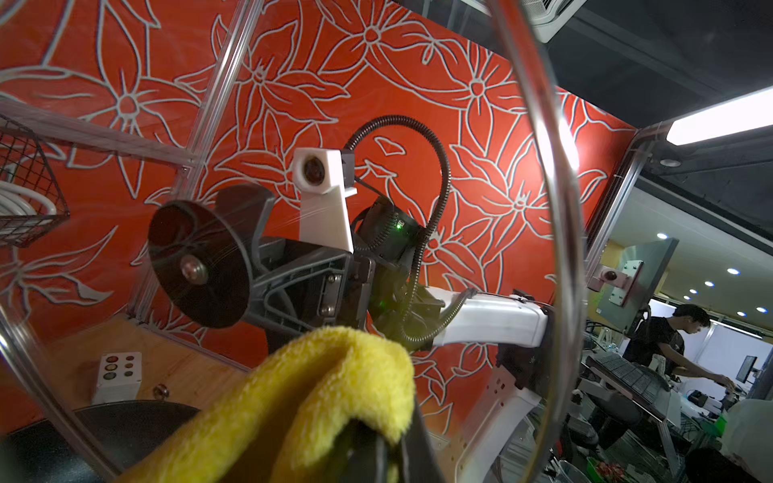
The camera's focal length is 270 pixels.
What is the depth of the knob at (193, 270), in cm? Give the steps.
Physical span ≈ 1.5 cm
Opposite edges: (182, 257), (204, 283)
Span in pixels = √((204 - 182)² + (283 - 257)²) = 34 px
Depth = focal length × physical span / span in pixels = 270 × 1.5 / 34 = 11.9 cm
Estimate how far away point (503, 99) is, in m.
0.682
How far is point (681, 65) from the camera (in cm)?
212.1
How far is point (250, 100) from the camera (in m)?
0.691
